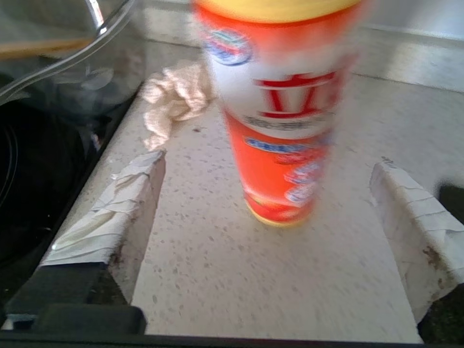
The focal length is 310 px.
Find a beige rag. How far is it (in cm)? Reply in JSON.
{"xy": [174, 101], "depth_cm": 30.8}
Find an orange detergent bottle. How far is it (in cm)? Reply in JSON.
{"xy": [281, 144], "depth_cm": 14.8}
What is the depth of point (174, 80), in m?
0.30
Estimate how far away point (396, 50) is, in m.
0.29
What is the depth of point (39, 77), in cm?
22.9
